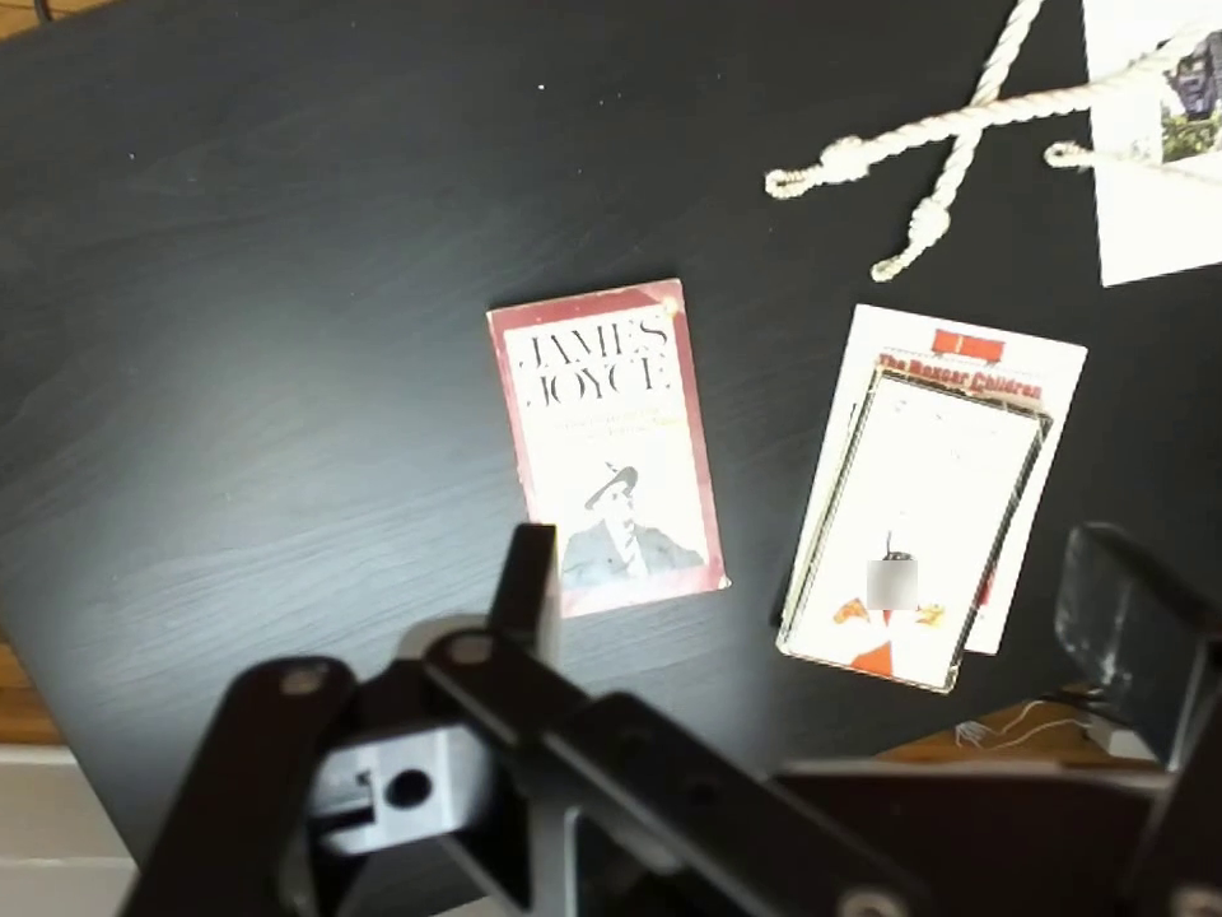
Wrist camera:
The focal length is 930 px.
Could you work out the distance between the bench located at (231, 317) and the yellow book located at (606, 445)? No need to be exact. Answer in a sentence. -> The vector from the bench to the yellow book has a length of 215 millimeters.
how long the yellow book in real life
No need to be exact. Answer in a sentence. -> Taking its longest dimension, the yellow book measures about 186 millimeters.
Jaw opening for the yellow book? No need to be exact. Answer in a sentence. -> The estimated width of the yellow book is 109 millimeters.
